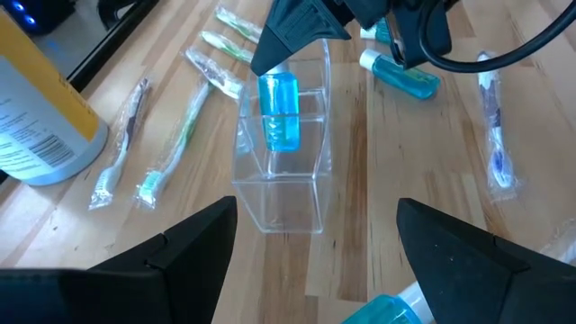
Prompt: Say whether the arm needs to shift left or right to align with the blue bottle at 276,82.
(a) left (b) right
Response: (a)

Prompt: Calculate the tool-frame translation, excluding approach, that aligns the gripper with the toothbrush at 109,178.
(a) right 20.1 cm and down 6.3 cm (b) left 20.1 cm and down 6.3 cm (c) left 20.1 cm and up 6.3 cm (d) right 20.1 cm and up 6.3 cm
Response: (b)

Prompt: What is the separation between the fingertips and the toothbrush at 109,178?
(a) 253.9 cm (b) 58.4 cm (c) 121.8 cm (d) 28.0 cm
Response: (d)

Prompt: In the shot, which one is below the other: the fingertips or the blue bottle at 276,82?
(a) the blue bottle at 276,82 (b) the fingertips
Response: (b)

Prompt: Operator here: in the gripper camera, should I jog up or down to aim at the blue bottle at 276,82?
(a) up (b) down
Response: (a)

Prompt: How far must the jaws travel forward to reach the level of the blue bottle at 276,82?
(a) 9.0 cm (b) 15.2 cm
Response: (b)

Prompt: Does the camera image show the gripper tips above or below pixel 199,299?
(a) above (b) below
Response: (a)

